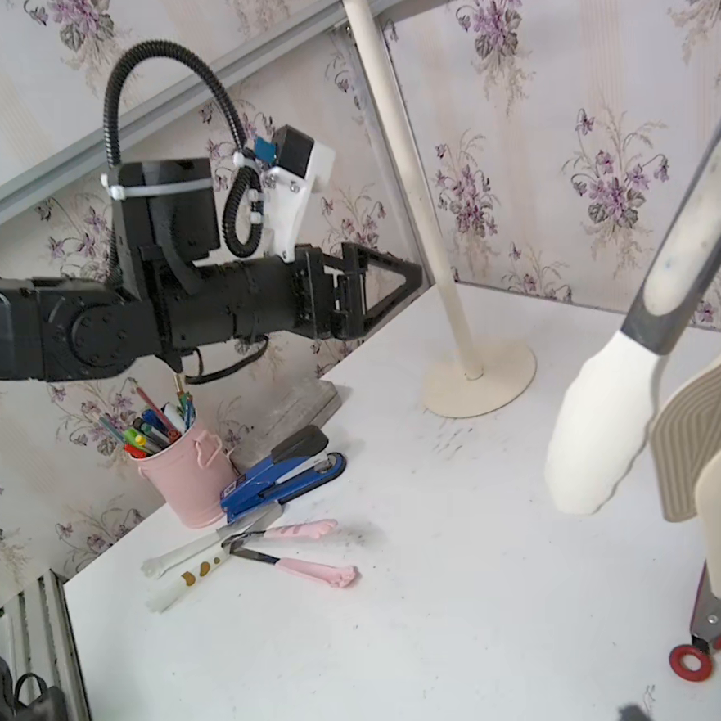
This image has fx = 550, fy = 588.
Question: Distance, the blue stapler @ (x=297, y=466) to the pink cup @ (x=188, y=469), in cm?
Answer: 12.9 cm

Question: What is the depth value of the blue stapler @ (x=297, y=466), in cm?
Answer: It's roughly 67.4 cm from the lens.

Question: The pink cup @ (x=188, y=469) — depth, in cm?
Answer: The depth is 64.1 cm.

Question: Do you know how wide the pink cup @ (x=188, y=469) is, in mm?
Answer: Something like 87 mm.

